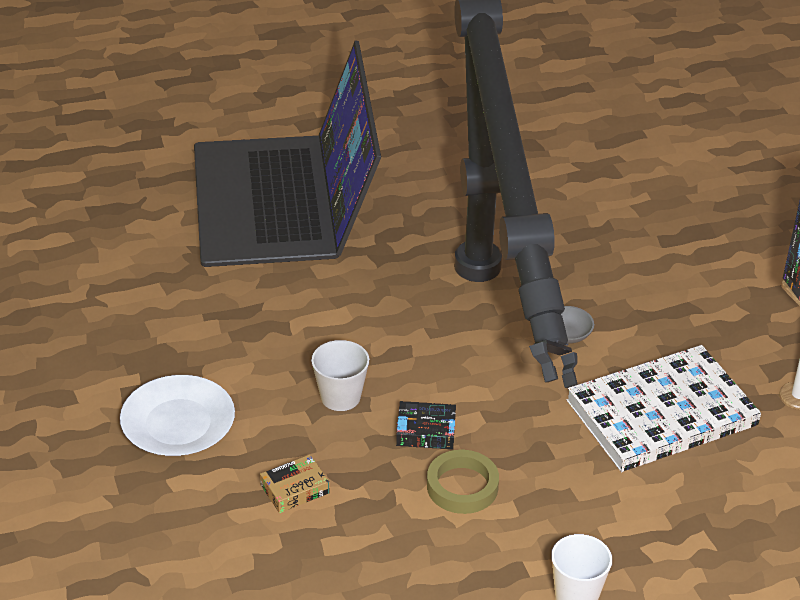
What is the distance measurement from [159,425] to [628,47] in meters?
1.352

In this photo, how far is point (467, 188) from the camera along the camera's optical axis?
2723 millimetres

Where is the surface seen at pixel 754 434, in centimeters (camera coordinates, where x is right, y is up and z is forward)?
(53.9, -20.5, 259.6)

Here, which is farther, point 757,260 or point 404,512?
point 757,260

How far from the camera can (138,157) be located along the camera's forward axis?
10.153 feet

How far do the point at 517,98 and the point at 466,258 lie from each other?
0.536 m

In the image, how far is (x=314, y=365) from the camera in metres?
2.576

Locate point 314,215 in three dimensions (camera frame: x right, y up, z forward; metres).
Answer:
(-0.148, 0.146, 2.957)

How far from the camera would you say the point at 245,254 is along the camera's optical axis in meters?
2.875

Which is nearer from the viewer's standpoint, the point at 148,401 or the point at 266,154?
the point at 148,401

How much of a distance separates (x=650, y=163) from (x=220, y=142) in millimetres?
785

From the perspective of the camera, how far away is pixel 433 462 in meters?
2.506

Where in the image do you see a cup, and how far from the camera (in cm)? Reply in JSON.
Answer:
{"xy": [580, 567], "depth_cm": 235.0}

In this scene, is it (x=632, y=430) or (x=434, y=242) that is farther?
(x=434, y=242)

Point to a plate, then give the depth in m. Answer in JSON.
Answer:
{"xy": [177, 415], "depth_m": 2.596}

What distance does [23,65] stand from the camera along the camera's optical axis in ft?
10.866

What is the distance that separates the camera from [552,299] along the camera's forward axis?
2.325 m

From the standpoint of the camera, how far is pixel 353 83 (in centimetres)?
296.9

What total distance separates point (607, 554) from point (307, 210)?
0.942m
